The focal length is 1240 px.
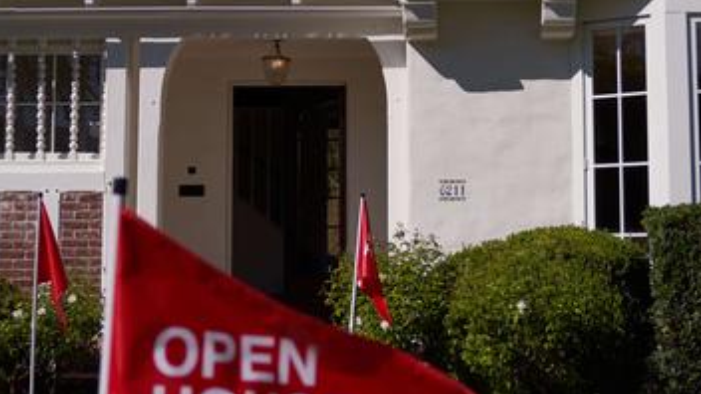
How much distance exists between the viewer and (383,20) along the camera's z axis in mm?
10406

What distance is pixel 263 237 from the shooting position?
13309 millimetres

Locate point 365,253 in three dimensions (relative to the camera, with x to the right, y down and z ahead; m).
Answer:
(0.10, 0.38, 8.29)

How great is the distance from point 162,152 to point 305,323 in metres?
8.17

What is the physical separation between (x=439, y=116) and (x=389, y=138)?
1.86 ft

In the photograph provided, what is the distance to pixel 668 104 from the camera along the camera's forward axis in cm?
947

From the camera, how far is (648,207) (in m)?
9.03

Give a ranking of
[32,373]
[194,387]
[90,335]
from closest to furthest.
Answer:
[194,387] → [32,373] → [90,335]

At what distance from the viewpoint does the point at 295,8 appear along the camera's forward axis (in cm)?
1037

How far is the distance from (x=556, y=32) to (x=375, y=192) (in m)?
2.66

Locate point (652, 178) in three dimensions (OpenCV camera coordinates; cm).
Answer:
(230, -14, 958)

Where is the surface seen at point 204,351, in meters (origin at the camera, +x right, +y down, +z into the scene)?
(-0.34, 0.35, 2.83)

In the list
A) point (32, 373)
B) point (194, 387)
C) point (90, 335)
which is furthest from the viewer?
point (90, 335)

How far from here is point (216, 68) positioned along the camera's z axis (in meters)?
12.2

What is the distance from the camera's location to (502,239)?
9679mm

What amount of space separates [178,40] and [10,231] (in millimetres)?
2182

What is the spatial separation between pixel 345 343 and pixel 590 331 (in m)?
5.61

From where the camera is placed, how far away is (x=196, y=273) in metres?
2.86

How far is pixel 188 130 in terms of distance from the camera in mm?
12181

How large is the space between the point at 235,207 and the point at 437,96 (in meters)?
3.35

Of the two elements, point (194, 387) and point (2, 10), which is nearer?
point (194, 387)

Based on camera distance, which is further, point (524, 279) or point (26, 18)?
point (26, 18)
